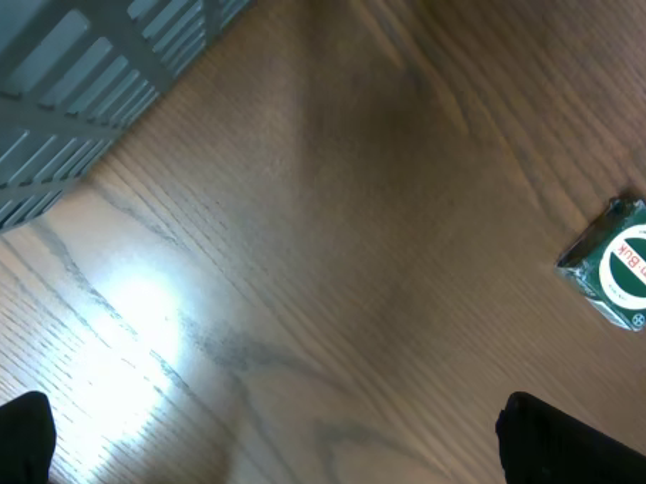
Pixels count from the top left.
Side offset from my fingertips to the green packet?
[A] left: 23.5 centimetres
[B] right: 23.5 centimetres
B
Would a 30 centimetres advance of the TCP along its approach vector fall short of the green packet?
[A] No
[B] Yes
A
